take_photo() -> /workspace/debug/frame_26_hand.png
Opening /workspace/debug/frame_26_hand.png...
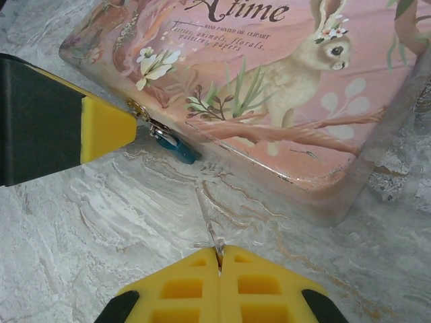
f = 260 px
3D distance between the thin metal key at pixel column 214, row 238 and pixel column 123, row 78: 12.3 centimeters
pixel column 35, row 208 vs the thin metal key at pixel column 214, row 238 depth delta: 9.9 centimeters
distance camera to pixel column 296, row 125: 10.2 centimeters
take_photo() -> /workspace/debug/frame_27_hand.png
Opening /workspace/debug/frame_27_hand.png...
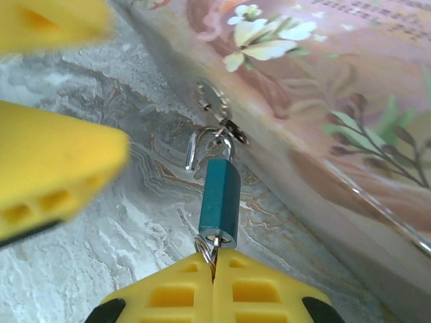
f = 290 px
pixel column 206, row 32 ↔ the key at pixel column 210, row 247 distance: 8.0 centimeters
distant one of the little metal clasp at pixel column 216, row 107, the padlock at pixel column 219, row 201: the little metal clasp
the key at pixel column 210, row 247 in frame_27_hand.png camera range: 8.8 centimeters
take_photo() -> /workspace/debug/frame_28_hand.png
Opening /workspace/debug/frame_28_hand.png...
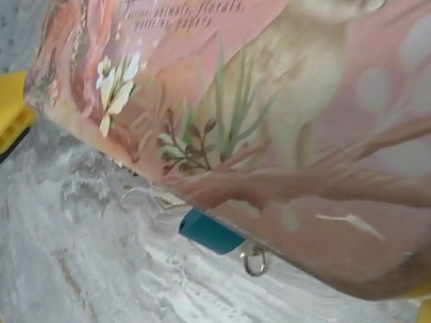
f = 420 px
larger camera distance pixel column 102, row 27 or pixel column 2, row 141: pixel column 2, row 141
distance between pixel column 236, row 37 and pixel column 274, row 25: 1.2 centimeters
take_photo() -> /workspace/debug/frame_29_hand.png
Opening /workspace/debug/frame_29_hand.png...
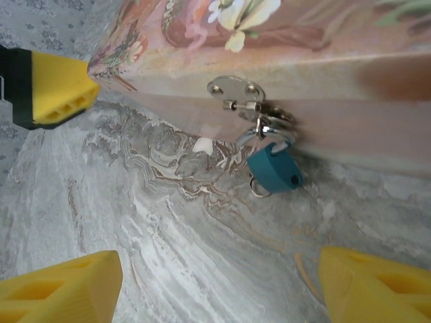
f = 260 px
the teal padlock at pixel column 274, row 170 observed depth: 12.3 centimeters
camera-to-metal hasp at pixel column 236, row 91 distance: 8.9 centimeters
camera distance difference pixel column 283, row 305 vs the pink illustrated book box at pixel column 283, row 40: 5.7 centimeters
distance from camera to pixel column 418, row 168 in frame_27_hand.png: 6.3 centimeters
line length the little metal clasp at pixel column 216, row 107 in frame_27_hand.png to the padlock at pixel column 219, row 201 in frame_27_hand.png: 4.0 centimeters
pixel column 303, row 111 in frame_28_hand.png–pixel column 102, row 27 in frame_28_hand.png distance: 11.0 centimeters
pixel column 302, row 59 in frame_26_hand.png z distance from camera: 11.3 centimeters
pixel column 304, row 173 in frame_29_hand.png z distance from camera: 14.4 centimeters
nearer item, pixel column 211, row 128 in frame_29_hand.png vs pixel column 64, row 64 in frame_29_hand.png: pixel column 211, row 128 in frame_29_hand.png
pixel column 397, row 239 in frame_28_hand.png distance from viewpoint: 6.7 centimeters
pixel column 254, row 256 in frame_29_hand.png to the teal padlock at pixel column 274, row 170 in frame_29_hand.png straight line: 5.3 centimeters
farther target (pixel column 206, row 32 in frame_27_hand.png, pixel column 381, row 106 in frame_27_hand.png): pixel column 206, row 32 in frame_27_hand.png
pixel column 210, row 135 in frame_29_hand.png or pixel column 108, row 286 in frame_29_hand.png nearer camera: pixel column 108, row 286 in frame_29_hand.png
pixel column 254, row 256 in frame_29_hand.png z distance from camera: 14.5 centimeters
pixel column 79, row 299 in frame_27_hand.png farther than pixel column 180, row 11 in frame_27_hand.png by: 4.2 centimeters
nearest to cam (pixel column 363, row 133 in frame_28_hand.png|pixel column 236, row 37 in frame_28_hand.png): pixel column 363, row 133 in frame_28_hand.png
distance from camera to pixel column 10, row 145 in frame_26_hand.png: 12.2 centimeters
